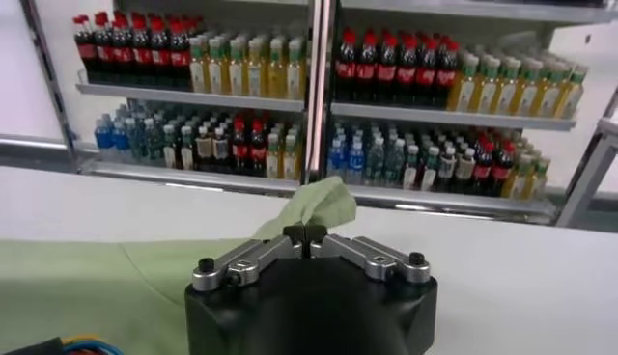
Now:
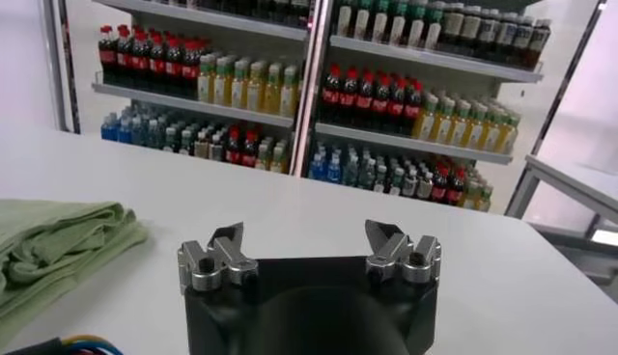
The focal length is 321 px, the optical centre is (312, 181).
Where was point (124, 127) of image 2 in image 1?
[118, 130]
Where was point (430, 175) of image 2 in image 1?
[471, 151]
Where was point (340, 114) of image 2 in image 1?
[359, 90]
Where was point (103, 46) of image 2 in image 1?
[81, 40]
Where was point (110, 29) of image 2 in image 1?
[86, 19]
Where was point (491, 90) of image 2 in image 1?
[541, 39]
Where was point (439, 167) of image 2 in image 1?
[481, 140]
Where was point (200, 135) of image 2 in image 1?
[201, 130]
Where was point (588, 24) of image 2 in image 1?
out of view
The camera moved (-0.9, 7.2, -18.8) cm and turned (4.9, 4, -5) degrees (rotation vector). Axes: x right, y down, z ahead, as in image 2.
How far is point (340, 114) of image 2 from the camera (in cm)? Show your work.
Match in image 1: (359, 90)
Lens distortion: small
With the camera's turn undone = (359, 90) rotated by (-4.9, -4, 5) degrees = (342, 123)
Shift in y = 123 - 114 = 9 px, too small to triangulate
Estimated depth ≈ 140.5 cm
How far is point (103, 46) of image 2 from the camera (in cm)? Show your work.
Match in image 1: (81, 40)
Lens distortion: small
With the camera's turn undone = (81, 40) rotated by (-4.9, -4, 5) degrees = (67, 45)
Shift in x = 67 - 103 = -36 px
Pixels from centre = 67 - 312 = -245 px
Depth = (focal length * move right - pixels from centre * move ahead) / shift = (321 * (-0.9) - (-245) * (-18.8)) / (-36) = (-288.9 - 4606) / (-36) = -4894.9 / (-36) = 136.0 cm
